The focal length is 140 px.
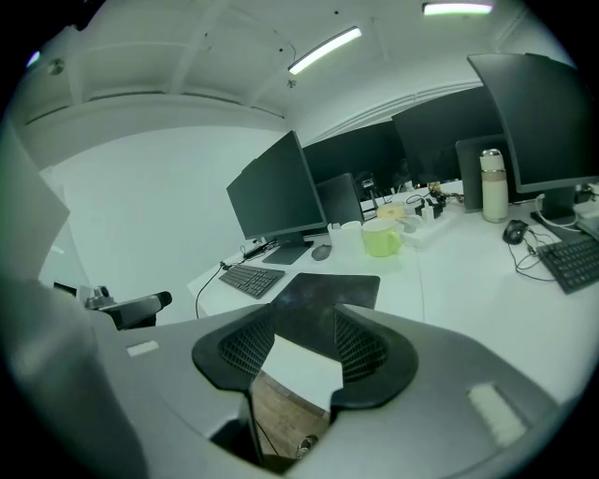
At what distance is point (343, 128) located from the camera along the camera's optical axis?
8.246 feet

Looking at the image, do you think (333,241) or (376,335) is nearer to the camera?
(376,335)

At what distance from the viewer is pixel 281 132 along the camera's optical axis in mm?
2906

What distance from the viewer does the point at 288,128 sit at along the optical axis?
10.392 ft

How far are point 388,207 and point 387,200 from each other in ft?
1.062

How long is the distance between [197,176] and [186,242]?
2.811ft

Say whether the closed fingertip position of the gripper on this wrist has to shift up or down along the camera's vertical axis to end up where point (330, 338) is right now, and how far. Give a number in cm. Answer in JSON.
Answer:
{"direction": "down", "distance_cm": 11.8}

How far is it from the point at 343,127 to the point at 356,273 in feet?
10.908

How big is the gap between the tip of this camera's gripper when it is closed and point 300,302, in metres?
0.236

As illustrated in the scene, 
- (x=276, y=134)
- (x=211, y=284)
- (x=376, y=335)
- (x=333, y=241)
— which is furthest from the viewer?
(x=276, y=134)

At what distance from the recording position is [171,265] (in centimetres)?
115.6

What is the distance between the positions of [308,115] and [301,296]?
392.3cm

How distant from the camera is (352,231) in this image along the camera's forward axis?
1.268 feet

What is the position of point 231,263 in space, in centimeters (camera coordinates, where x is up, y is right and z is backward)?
(-16.6, -44.3, -83.5)

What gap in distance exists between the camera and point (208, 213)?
1.539 meters

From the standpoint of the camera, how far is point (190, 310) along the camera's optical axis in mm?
1206

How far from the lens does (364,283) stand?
0.972ft

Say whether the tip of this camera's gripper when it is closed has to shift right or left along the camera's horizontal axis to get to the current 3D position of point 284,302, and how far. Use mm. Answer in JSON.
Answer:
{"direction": "left", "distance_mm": 35}

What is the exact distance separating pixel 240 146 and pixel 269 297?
2.532 metres

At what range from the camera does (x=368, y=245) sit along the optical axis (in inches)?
14.89

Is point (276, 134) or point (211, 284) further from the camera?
point (276, 134)

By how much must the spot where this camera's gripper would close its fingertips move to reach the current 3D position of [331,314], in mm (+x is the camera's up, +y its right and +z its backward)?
(-99, 66, -146)

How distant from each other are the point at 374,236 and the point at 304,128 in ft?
12.389

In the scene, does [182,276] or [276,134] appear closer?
[182,276]

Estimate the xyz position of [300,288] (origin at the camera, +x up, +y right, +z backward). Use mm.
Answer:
(-141, -1, -373)

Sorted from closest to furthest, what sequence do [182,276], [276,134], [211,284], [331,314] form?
[331,314]
[211,284]
[182,276]
[276,134]

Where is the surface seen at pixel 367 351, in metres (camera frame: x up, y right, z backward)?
(-0.069, 0.040, -0.067)
